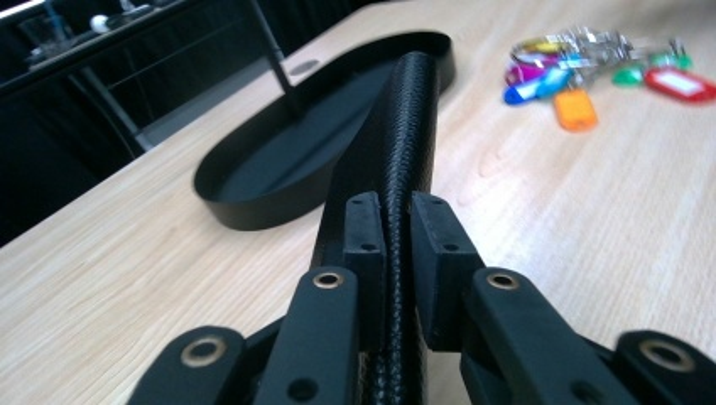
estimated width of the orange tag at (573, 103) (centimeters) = 2.2
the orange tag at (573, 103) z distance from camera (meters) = 0.260
